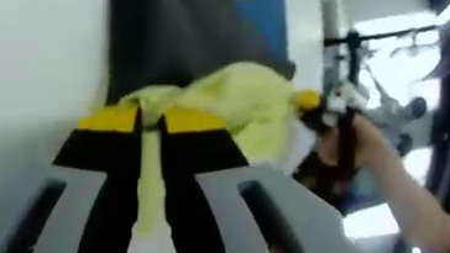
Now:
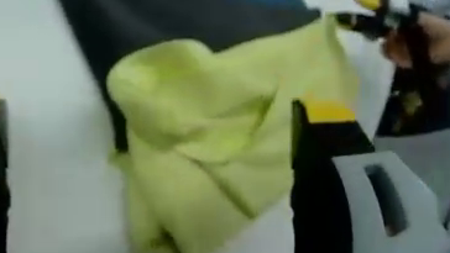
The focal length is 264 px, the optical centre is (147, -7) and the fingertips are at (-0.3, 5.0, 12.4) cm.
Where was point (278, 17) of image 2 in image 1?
[267, 54]
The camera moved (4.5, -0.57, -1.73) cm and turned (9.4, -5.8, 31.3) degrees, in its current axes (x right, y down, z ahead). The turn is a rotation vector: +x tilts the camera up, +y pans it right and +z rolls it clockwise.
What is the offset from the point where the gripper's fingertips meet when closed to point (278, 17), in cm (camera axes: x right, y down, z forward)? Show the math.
In image 1: (267, 54)
Lens distortion: significant, but it mostly cancels in the depth
With the camera's turn undone = (267, 54) rotated by (-9.4, 5.8, -31.3) degrees = (332, 17)
Shift in x = 332 − 278 = 54 px
Pixels from centre = 332 − 147 = 185 px
Depth = (focal length × move right − pixels from centre × move ahead) ÷ shift = (264 × 4.5 − 185 × (-1.73)) ÷ 54 = (1188 − (-320.05)) ÷ 54 = 1508.05 ÷ 54 = 27.9 cm
Right of the camera ≈ 15.3 cm
Down from the camera ≈ 2.9 cm
From the fingertips = (right, down, depth) − fingertips = (15.3, 2.9, 27.9) − (-0.3, 5.0, 12.4) = (15.6, -2.1, 15.5) cm
Is that point where the fingertips would close? no
